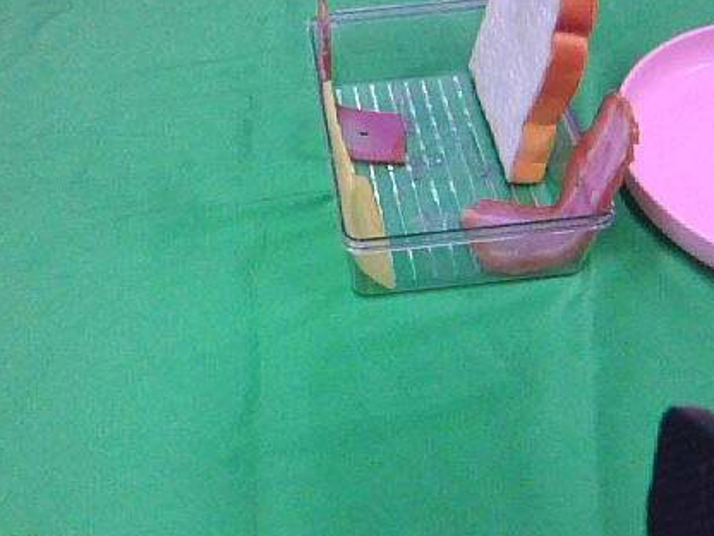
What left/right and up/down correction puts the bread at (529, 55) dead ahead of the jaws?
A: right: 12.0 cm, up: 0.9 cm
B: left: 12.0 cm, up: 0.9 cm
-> A
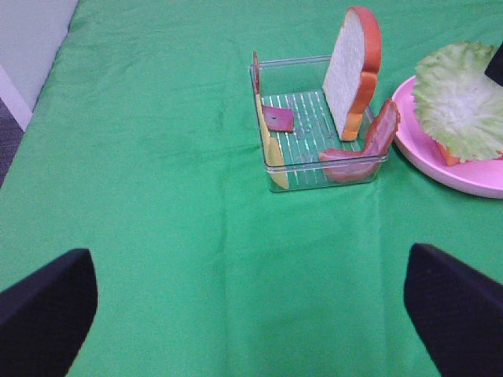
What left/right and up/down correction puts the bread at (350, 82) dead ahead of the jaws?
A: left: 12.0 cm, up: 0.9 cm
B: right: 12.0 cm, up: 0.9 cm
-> B
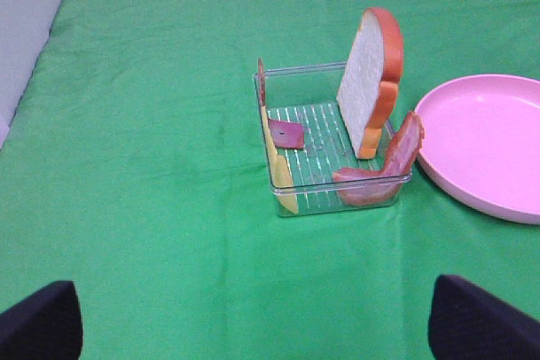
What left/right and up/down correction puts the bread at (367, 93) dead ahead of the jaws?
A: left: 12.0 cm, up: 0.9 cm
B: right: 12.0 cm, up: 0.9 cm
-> B
